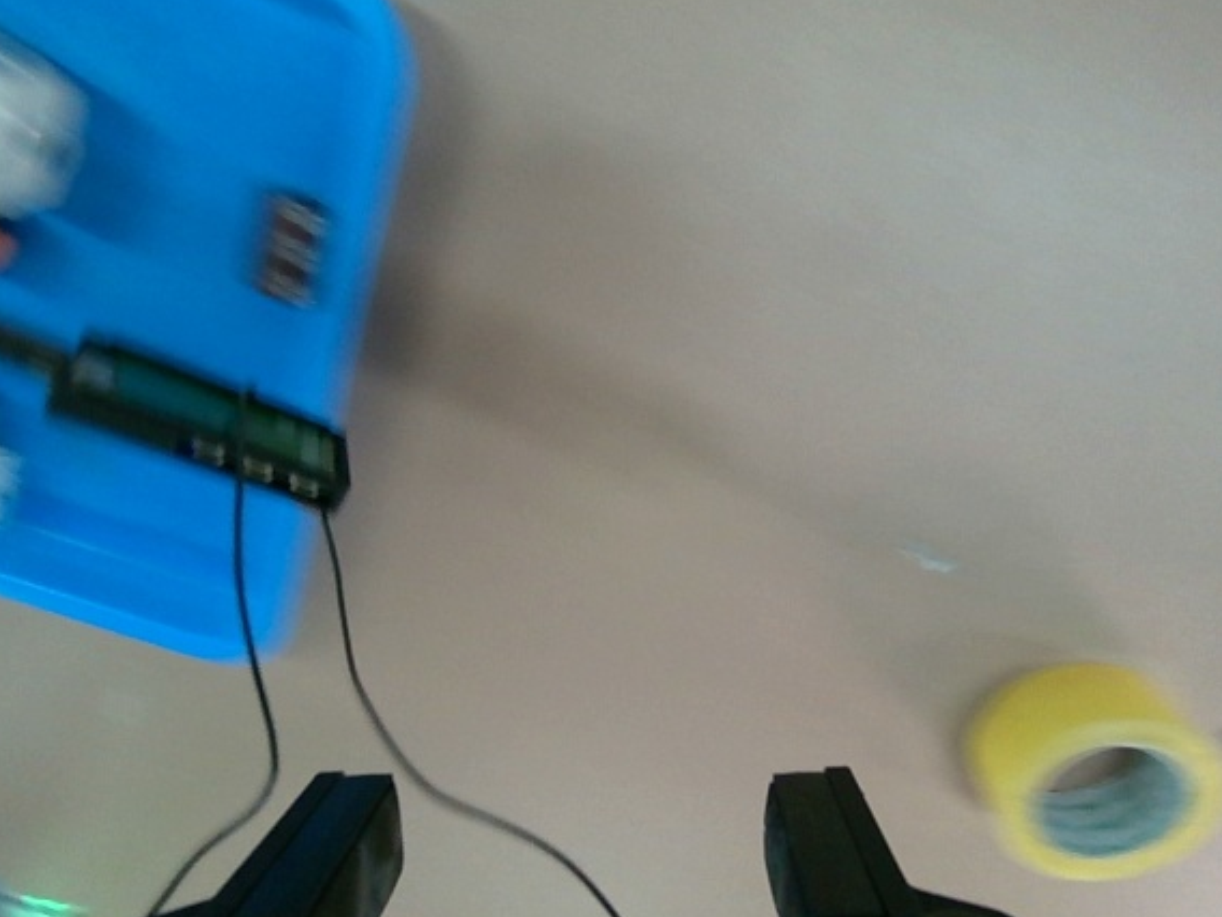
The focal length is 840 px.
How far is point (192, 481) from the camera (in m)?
0.425
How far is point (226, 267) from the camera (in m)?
0.380
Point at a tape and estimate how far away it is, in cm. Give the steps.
Position in the image: (1057, 726)
Opposite edges: (1050, 668), (1147, 870)
Size in the image = √((1147 − 1050)² + (870 − 668)²) = 224 px
Physical size ≈ 12.0 cm
Distance = focal length × physical size ÷ size in the image = 840 × 12.0 ÷ 224 = 45.0 cm
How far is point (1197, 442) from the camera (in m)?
0.393
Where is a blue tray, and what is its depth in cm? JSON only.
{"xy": [235, 87], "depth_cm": 34.8}
